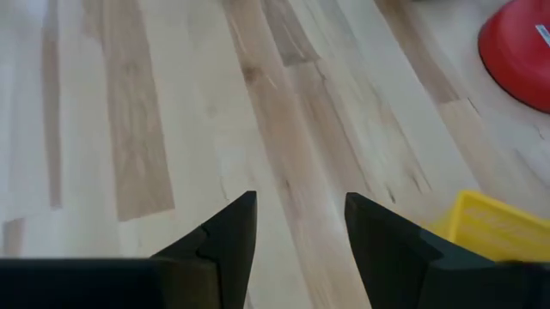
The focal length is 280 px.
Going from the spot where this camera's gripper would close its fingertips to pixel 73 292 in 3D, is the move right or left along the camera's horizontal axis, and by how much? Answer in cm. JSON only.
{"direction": "left", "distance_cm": 3.7}

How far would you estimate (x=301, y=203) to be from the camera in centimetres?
23.8

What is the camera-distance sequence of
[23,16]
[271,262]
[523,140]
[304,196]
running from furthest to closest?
[23,16] > [523,140] > [304,196] > [271,262]

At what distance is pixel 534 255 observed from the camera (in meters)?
0.203

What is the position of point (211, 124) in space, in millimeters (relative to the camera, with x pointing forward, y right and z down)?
(263, -60, -31)

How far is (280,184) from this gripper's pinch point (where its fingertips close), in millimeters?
135

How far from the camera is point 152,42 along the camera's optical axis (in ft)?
0.973

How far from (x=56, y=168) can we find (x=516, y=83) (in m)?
0.440

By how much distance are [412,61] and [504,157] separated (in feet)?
0.424

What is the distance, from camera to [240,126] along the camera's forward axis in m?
0.263

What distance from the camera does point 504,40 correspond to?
281 millimetres

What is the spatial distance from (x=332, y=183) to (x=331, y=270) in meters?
0.072

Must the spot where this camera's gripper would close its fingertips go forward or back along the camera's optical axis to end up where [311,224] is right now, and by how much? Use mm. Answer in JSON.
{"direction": "forward", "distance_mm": 122}

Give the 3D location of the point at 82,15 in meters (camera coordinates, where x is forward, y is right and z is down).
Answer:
(0.308, -0.214, -0.157)

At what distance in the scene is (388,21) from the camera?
0.318m

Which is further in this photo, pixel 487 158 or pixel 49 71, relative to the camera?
pixel 49 71

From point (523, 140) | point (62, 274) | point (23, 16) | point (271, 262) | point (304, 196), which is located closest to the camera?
point (62, 274)

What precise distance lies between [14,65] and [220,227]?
0.343m

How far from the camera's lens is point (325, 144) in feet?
0.849

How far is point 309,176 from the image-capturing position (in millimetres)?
247

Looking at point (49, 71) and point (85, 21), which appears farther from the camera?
point (85, 21)

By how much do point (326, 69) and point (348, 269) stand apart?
0.193 metres

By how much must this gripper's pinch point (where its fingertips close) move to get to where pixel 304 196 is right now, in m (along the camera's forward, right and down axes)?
(0.131, 0.014, 0.015)

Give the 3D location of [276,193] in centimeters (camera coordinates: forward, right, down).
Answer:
(24.1, 0.0, 3.2)

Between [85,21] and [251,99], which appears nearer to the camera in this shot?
[251,99]

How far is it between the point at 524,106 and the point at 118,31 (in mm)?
432

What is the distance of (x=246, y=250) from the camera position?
0.085 m
